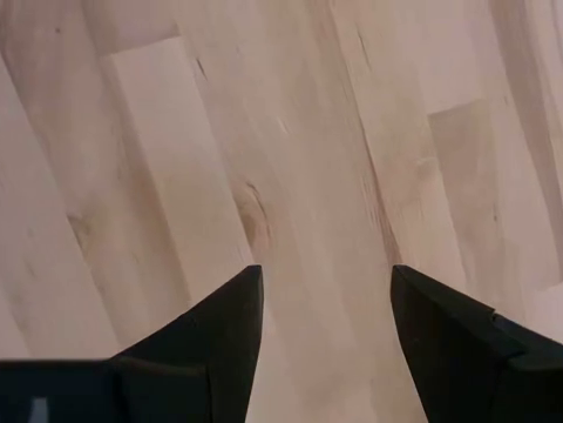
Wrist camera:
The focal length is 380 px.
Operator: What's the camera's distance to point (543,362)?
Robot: 0.05 m.
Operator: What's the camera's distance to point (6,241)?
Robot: 0.22 m.
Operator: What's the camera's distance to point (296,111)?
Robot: 0.24 m.
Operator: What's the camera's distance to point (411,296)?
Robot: 0.09 m.
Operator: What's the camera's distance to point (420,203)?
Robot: 0.26 m.
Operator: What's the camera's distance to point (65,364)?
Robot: 0.04 m.
